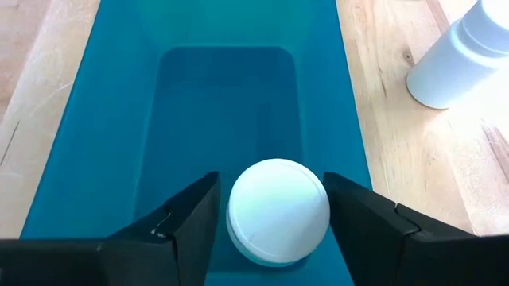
The teal basket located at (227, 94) — depth? No need to be exact. Answer in a sentence. -> The teal basket lies at roughly 0.19 m from the camera.
Up or down relative to the camera picture to get the arm pointing at the teal basket? Answer in a sentence. -> In the wrist camera frame, the gripper points at the teal basket by going up.
What's the fingertip-to-target distance if the target is the white pill bottle? No need to be exact. Reply in plain English. -> Distance from the fingertips to the white pill bottle: 0.02 m.
Please say whether the teal basket lies to the right of the robot's hand. -> no
